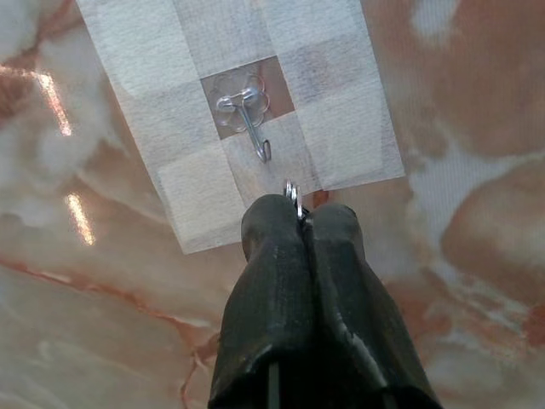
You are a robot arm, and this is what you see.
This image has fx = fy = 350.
Give the depth of the surface at (37, 371) relative to the camera. (Unit: m) Number only.
0.19

Say the depth of the surface at (20, 308). (Unit: m) Number only.
0.17

what is the distance from camera to the surface at (66, 281) minus the distance to the hook @ (253, 135)
(Unit: m) Number only.
0.03

Checking: how far is the surface at (502, 90) from the hook @ (253, 135) (m)? Number only.
0.10

Compute the norm of the vector from the surface at (66, 281) to the surface at (147, 391). (Unit: m) Number only.
0.08

Which one is farther, camera-wise: the surface at (502, 90) or the surface at (477, 331)?
surface at (477, 331)

Is the surface at (147, 391) more in the foreground than the surface at (268, 85)? (yes/no)
no

